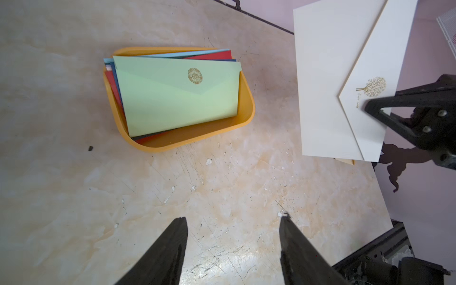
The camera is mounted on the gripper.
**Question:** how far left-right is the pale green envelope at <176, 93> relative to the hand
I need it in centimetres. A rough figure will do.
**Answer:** Left 9 centimetres.

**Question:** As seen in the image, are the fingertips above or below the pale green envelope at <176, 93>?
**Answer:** Below.

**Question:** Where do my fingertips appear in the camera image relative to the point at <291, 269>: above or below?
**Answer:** Above.

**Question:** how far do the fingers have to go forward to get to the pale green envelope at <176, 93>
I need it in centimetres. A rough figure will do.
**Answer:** 20 centimetres.

